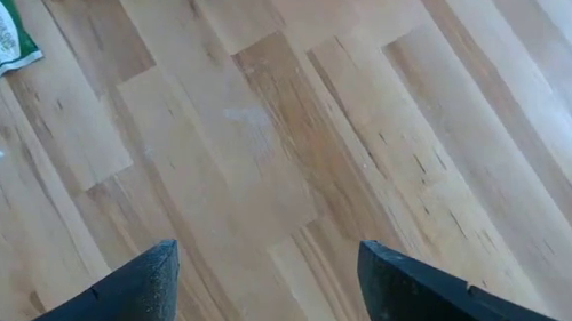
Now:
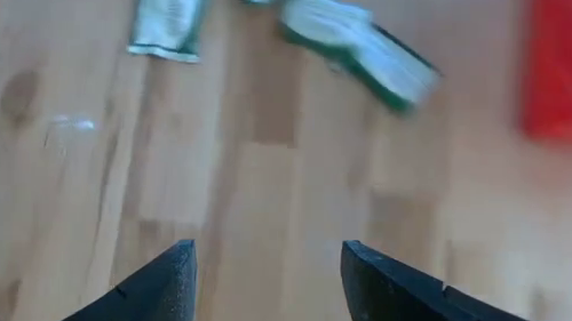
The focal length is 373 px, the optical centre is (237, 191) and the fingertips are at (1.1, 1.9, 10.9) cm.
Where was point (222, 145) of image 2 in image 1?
[105, 100]
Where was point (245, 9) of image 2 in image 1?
out of view
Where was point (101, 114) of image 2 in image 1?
[2, 140]
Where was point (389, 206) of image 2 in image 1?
[250, 57]
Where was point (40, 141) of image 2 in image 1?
out of view
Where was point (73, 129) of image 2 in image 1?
out of view
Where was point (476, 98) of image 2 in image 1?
out of view
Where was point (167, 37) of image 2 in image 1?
[7, 51]
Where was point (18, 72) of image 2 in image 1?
out of view
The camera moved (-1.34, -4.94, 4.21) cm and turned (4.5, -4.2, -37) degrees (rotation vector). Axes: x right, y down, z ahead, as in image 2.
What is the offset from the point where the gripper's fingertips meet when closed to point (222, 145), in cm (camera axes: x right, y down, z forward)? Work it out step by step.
Match in image 1: (105, 100)
Lens distortion: small
Corrected for the turn = (105, 100) rotated by (-4.5, 4.2, 37) degrees = (204, 80)
Shift in y = 80 - 145 = -65 px
Pixels from centre = 80 - 191 = -111 px
Depth = (focal length * move down - pixels from centre * move ahead) / shift = (373 * (-4.94) - (-111) * 4.21) / (-65) = (-1842.62 - (-467.31)) / (-65) = -1375.31 / (-65) = 21.2 cm
Right of the camera = (x - centre x) * depth / focal length = (222 - 237) * 21.2 / 373 = -0.9 cm
Down from the camera = (y - centre y) * depth / focal length = (145 - 191) * 21.2 / 373 = -2.6 cm
Offset = (right, down, depth) - fingertips = (-0.9, -2.6, 21.2) - (1.1, 1.9, 10.9) = (-2.0, -4.5, 10.3) cm
Between the fingers? no
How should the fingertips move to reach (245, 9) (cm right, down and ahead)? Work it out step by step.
Match in image 1: out of view, so can't triangulate
Depth by eye: about 21.7 cm
Right of the camera = (x - centre x) * depth / focal length = (245 - 237) * 21.7 / 373 = 0.5 cm
Down from the camera = (y - centre y) * depth / focal length = (9 - 191) * 21.7 / 373 = -10.6 cm
Offset = (right, down, depth) - fingertips = (0.5, -10.6, 21.7) - (1.1, 1.9, 10.9) = (-0.6, -12.5, 10.8) cm
Between the fingers? no
